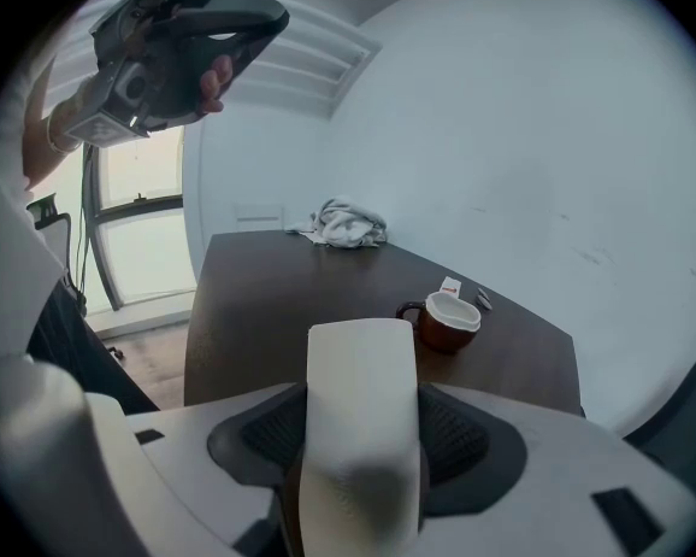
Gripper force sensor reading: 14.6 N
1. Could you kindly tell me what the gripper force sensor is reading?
The gripper force sensor is reading 14.6 N.
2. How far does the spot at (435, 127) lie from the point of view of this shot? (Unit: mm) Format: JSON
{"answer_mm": 672}
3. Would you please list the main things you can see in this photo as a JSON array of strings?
["dark table", "brown mug", "crumpled grey cloth", "window", "white wall", "person's hand holding a device", "gripper"]
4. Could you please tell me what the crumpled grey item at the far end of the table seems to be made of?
Soft fabric
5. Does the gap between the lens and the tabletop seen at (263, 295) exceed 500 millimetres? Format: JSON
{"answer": false}
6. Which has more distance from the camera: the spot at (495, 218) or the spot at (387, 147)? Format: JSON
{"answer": "spot at (387, 147)"}
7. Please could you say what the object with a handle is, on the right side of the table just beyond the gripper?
A brown mug
